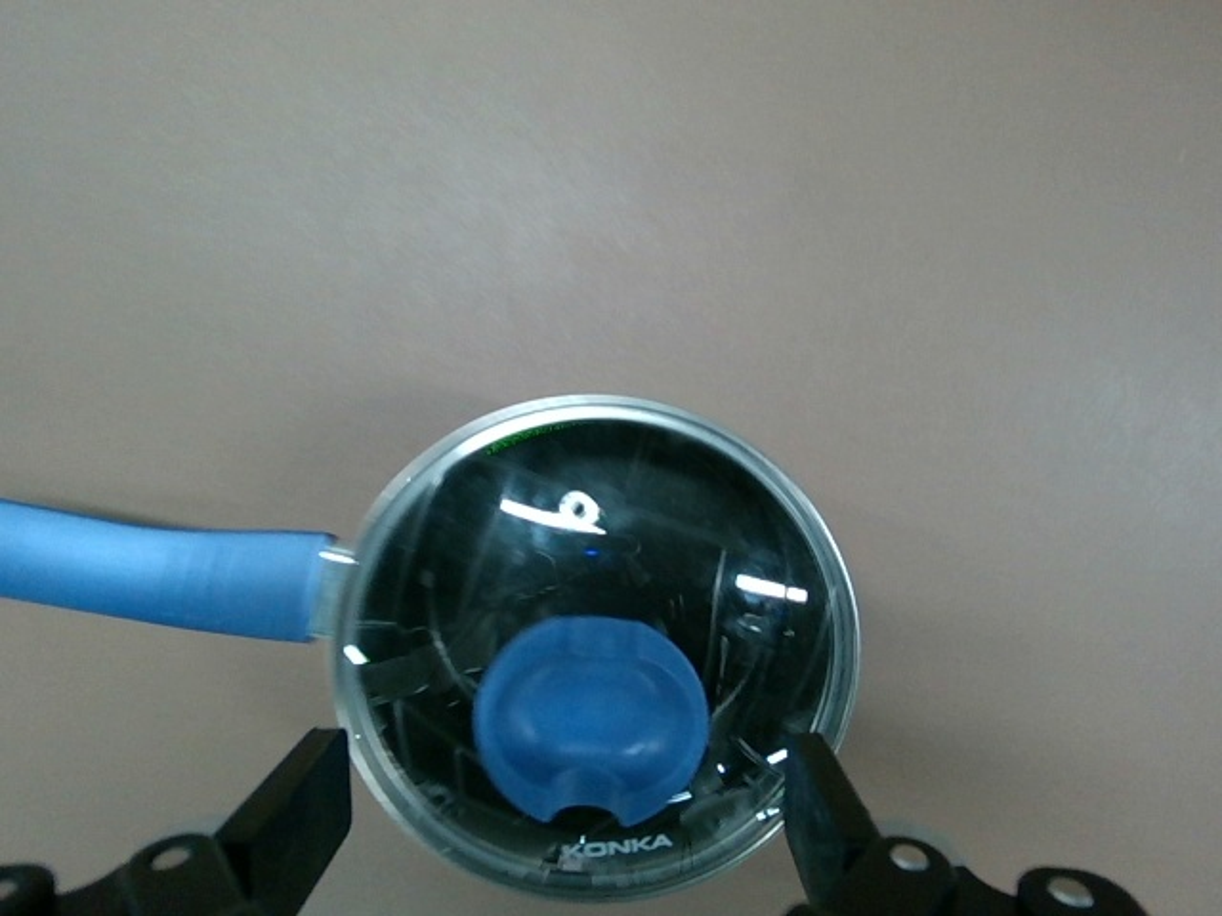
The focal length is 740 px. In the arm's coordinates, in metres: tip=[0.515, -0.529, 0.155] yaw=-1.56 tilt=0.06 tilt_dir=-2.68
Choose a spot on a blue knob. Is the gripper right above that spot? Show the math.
Blue knob: pixel (589, 714)
Spot straight below the gripper: (573, 702)
Error right in the picture ≈ 0.004 m
Error up in the picture ≈ -0.003 m
Picture right, in the arm's axes = (cos(yaw), sin(yaw)) = (cos(-1.56), sin(-1.56)) = (0.011, -1.000)
Picture up, in the arm's axes = (-sin(yaw), cos(yaw)) = (1.000, 0.011)
Move = error right · picture right + error up · picture up = 0.004 · (0.011, -1.000) + (-0.003) · (1.000, 0.011) = (-0.003, -0.004) m
Goal = tip + move = (0.515, -0.529) + (-0.003, -0.004) = (0.512, -0.533) m
Length of the move = √((-0.003)² + (-0.004)²) = 0.005 m
Lined up (within 0.02 m)? 0.005 < 0.02, so yes
